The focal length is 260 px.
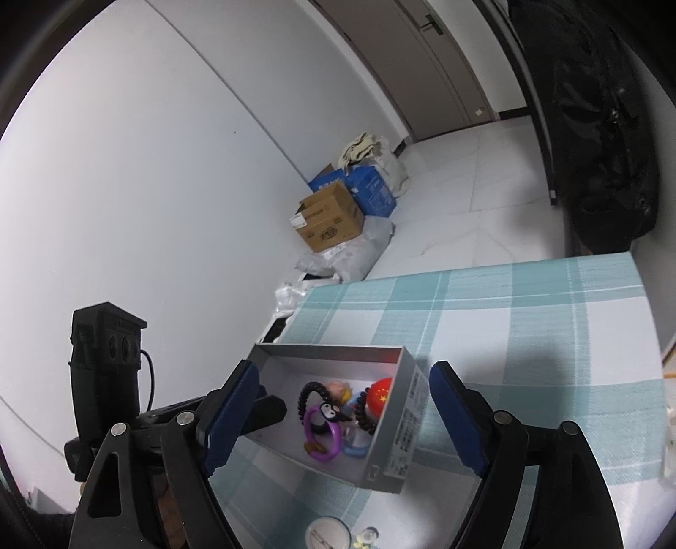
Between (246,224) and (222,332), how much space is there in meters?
0.475

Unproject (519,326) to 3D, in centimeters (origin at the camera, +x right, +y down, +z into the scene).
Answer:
(14.7, 2.8, 18.3)

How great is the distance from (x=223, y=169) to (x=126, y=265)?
0.573m

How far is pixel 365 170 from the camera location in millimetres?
1278

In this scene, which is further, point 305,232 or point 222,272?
point 305,232

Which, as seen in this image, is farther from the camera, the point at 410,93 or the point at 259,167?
the point at 410,93

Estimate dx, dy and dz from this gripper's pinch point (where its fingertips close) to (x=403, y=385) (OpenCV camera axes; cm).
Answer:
(3.7, 2.4, 3.1)

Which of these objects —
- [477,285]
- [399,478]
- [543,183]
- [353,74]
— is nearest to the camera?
[399,478]

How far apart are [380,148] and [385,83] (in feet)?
3.788

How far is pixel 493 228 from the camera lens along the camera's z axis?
872 mm

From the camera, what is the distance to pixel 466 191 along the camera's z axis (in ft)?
3.739

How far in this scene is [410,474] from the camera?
0.504 feet

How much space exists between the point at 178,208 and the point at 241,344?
0.620m

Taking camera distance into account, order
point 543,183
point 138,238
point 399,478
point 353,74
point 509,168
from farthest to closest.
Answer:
point 353,74
point 509,168
point 543,183
point 138,238
point 399,478

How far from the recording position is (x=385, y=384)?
20.0 centimetres

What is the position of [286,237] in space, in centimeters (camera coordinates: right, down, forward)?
(-28.4, -26.6, 121.7)

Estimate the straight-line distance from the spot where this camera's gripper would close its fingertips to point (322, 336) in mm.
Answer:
199

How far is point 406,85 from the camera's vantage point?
1.698 metres

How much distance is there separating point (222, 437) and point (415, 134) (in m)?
2.640

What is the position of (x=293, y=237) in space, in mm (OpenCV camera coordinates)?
(-256, -271, 1244)

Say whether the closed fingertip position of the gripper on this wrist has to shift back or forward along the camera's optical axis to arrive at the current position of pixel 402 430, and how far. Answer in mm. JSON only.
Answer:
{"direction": "forward", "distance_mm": 24}

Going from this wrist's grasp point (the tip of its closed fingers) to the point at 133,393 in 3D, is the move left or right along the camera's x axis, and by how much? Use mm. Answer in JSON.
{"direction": "left", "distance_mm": 165}

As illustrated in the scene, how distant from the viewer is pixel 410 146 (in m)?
2.131

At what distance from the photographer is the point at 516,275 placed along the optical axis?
0.709ft

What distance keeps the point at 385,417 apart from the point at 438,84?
2451 mm

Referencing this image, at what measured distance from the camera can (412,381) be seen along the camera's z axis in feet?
0.562

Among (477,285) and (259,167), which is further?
(259,167)
